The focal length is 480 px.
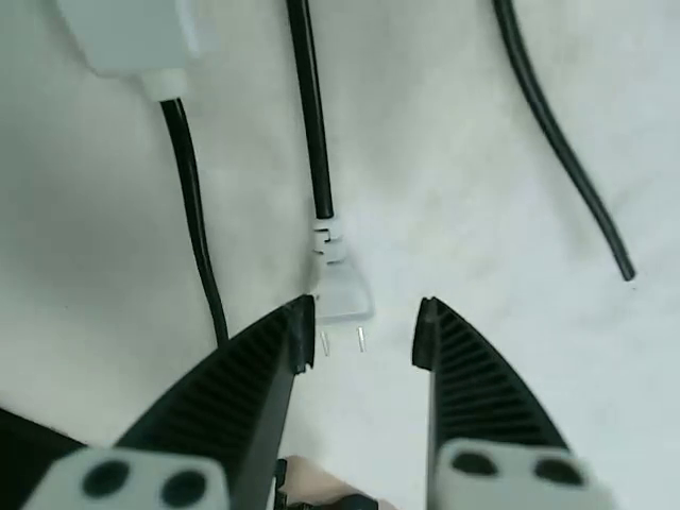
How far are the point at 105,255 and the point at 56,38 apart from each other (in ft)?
0.215

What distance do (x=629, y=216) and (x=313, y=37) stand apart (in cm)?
10.5

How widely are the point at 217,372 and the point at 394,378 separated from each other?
0.096 meters

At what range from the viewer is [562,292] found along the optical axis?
0.520ft

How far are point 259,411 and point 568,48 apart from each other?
0.114m

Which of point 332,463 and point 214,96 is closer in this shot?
point 214,96

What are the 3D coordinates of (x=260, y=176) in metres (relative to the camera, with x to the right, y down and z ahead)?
(-0.026, -0.023, 0.142)

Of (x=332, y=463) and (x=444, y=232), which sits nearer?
(x=444, y=232)

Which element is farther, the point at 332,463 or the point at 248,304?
the point at 332,463

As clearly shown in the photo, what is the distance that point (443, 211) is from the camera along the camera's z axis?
5.72 inches

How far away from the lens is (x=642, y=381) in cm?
17.7

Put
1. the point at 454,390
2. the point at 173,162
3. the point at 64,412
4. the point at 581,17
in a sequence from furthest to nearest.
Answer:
the point at 64,412 → the point at 173,162 → the point at 581,17 → the point at 454,390

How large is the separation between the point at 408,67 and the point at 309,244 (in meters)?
0.060

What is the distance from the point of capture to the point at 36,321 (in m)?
0.173

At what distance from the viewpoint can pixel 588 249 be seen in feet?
0.492

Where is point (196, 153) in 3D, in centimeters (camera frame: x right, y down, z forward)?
(-4.5, -2.9, 13.9)

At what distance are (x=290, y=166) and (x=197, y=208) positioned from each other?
0.105 feet

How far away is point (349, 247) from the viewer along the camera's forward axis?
0.153 metres

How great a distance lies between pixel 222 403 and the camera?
92mm

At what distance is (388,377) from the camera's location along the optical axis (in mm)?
181

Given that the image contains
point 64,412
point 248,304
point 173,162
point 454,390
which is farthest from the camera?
point 64,412

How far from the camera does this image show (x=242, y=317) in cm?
17.0

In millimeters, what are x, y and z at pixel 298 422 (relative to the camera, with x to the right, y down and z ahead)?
(-21, 69, 197)
